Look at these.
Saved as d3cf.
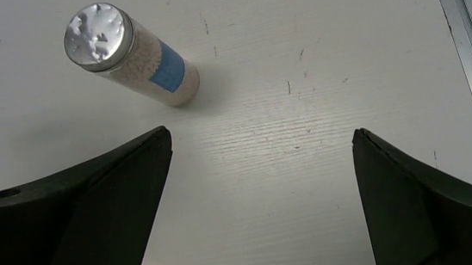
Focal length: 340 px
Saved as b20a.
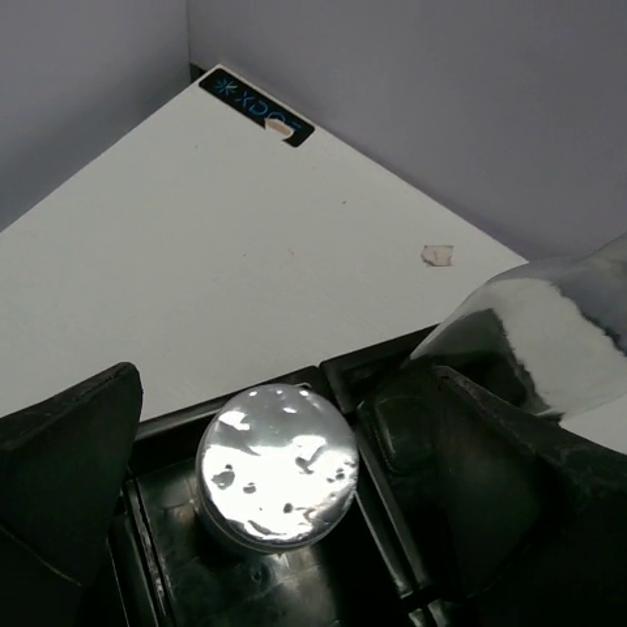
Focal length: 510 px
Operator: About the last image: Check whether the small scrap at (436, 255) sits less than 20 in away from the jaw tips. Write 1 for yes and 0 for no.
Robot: 1
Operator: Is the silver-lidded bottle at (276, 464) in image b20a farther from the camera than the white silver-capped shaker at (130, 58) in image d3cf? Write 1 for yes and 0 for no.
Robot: 0
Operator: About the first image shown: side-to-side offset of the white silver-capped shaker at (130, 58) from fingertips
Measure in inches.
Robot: 4.6 in left
